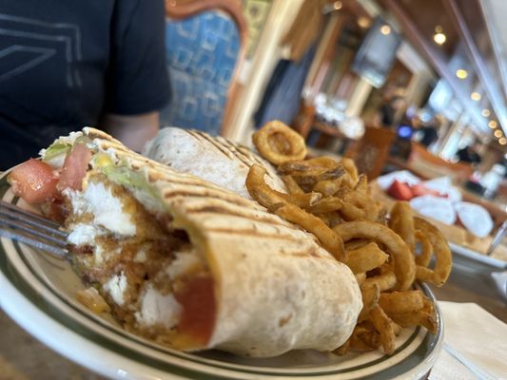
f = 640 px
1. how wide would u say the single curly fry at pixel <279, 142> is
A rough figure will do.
4 cm
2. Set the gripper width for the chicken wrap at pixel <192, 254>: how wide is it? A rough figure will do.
7 cm
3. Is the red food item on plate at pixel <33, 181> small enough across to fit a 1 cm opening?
No
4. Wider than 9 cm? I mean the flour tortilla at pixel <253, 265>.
No
